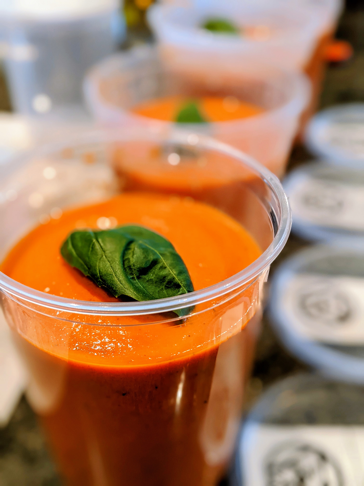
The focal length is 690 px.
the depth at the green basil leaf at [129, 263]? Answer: I'd say 9.9 in.
